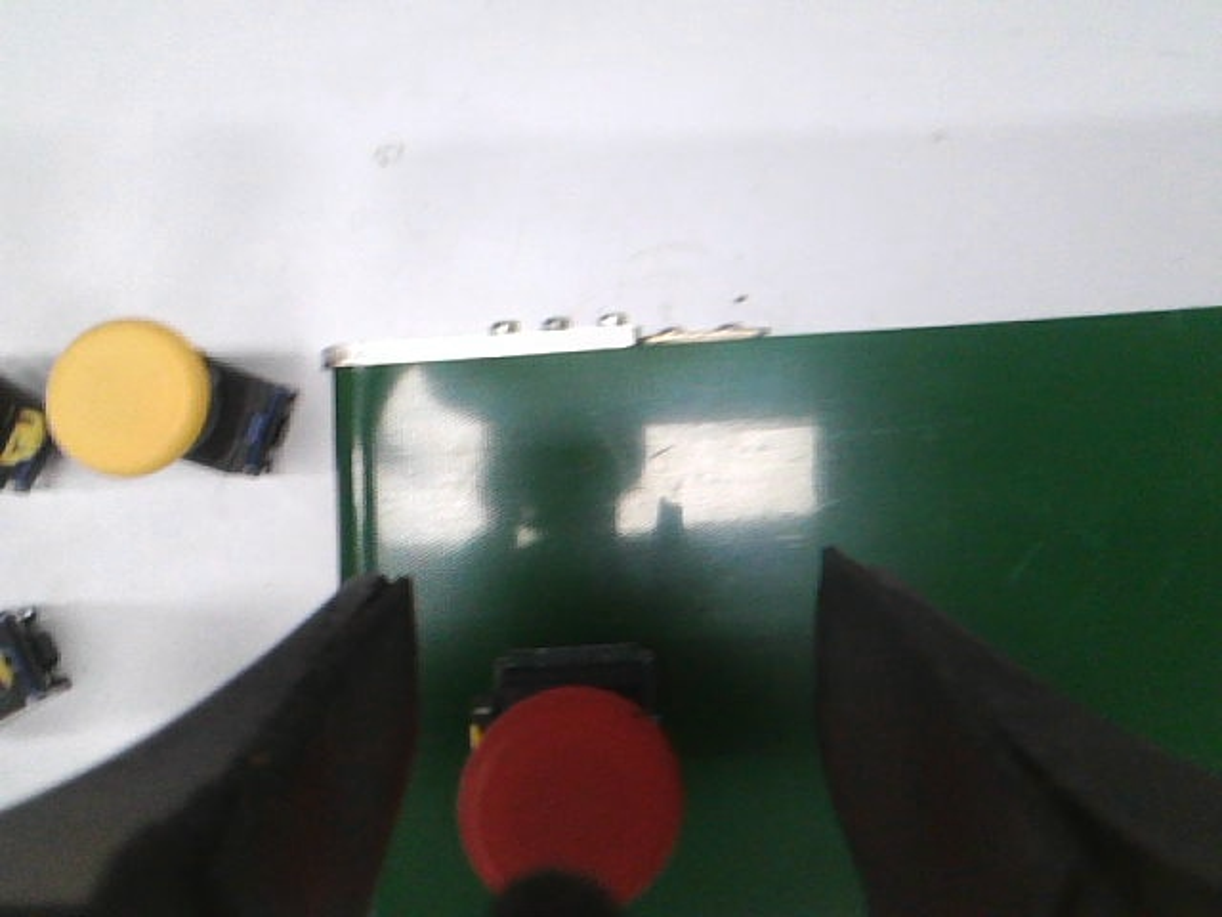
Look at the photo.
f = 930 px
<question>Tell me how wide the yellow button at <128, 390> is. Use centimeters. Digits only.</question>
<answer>3.7</answer>
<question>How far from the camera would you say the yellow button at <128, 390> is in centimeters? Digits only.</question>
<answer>22.7</answer>
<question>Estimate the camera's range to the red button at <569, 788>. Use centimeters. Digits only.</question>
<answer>16.2</answer>
